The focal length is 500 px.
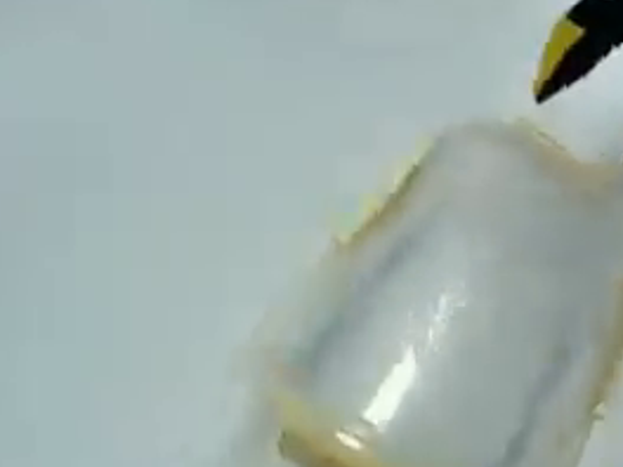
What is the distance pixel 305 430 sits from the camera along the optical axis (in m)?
0.202

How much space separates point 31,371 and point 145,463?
75mm

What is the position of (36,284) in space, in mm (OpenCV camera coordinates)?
(-148, 21, 238)

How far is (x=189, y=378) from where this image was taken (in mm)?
213

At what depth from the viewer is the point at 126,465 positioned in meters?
0.187

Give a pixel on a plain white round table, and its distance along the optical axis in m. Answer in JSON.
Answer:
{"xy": [15, 260], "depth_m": 0.246}

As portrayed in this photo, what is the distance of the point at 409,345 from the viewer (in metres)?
0.230

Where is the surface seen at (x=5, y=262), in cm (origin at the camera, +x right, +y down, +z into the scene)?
(-17.4, 0.9, 24.5)

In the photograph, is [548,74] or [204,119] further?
[204,119]

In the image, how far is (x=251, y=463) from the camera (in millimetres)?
192

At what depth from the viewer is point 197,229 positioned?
263 millimetres

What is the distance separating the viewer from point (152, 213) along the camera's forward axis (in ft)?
0.882

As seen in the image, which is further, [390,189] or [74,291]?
[390,189]

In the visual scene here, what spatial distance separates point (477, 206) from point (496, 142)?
2.65 inches

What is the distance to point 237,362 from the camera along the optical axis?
21.9 centimetres

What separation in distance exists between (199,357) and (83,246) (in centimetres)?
9.5

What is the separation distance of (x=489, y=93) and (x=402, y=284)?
20.0cm
